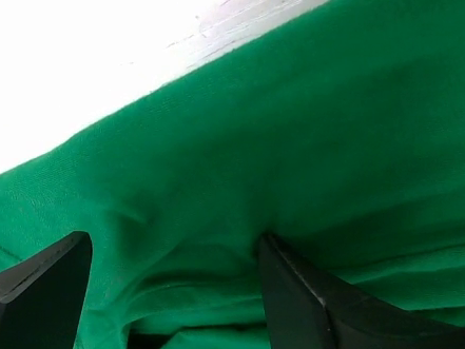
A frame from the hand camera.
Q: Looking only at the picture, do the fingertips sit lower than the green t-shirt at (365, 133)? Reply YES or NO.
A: YES
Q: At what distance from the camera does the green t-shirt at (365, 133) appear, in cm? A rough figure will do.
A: 10
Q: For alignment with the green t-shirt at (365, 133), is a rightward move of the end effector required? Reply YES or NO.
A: YES
